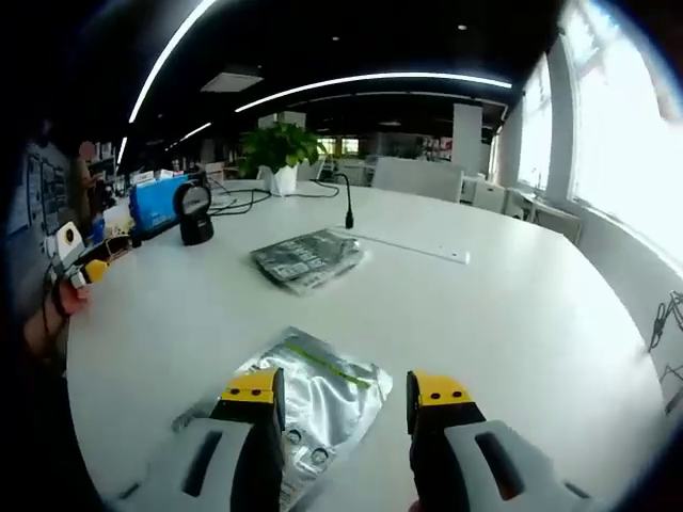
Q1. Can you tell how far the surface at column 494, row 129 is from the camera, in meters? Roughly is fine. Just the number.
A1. 4.16

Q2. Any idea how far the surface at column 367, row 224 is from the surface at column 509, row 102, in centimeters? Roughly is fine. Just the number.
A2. 501

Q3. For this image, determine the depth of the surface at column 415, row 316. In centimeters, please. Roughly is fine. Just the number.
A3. 24

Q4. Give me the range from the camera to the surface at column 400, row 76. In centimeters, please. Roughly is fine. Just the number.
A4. 279

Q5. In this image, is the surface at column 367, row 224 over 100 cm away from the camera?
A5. no

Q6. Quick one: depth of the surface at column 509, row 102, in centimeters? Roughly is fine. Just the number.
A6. 289

